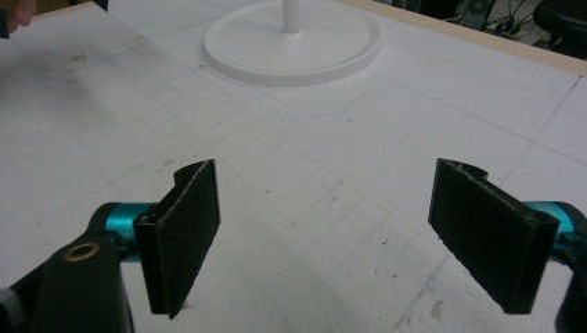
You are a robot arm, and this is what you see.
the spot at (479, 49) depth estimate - 33.1 cm
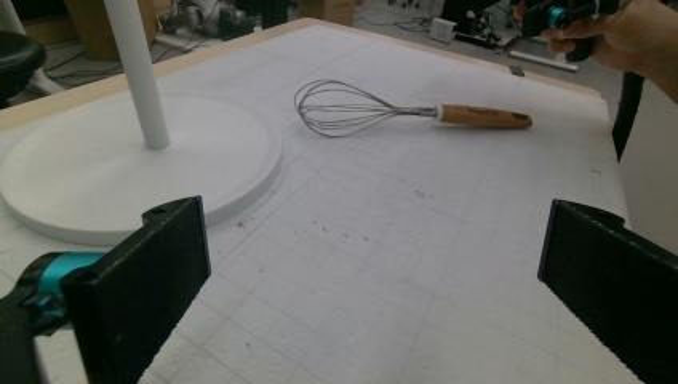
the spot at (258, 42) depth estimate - 55.8 cm
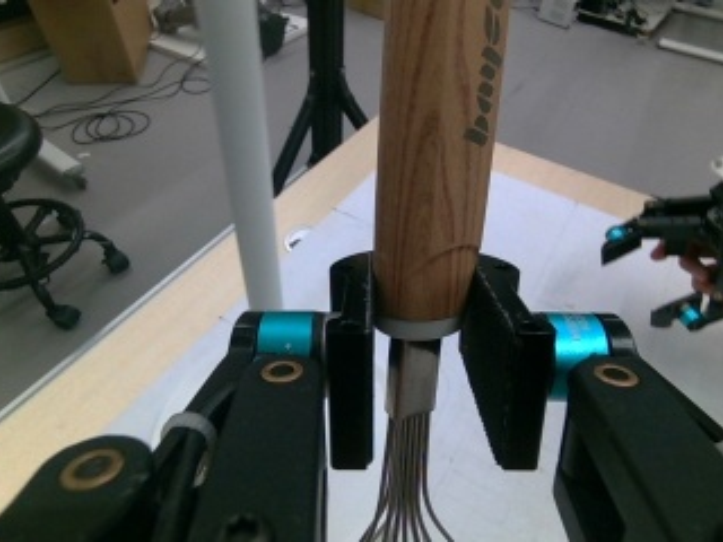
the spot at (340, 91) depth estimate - 131.1 cm
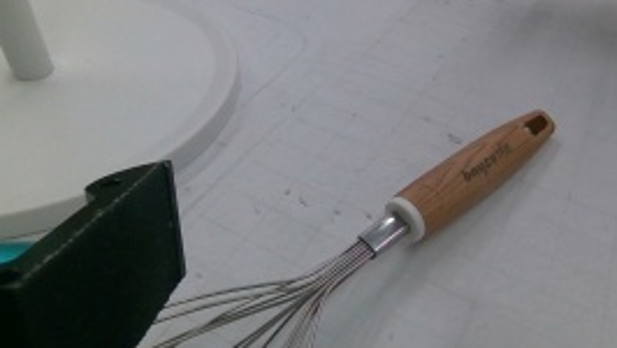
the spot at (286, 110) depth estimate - 28.0 cm
